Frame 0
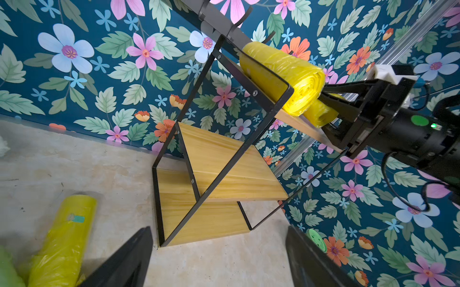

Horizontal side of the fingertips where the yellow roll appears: left
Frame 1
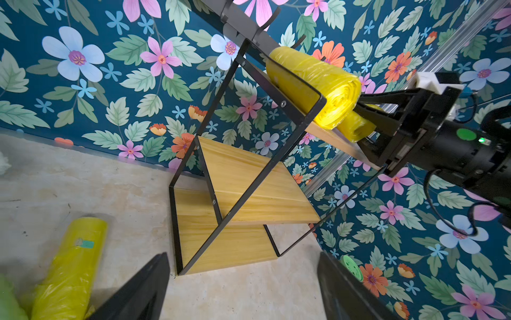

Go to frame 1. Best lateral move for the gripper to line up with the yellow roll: left.
